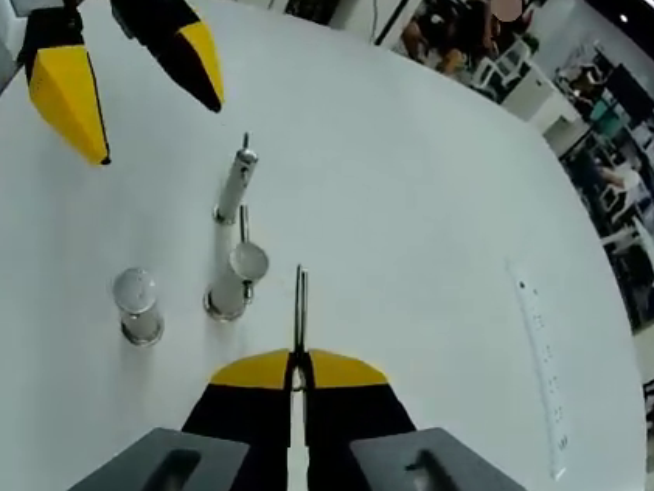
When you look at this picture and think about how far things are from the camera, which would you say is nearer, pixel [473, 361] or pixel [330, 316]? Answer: pixel [330, 316]
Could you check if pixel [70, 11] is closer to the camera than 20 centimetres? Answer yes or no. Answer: yes
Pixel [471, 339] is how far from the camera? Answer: about 28.4 centimetres
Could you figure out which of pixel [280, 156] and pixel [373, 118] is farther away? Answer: pixel [373, 118]
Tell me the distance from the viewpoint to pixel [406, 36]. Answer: about 195.8 centimetres
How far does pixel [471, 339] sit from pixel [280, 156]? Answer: about 24.7 centimetres
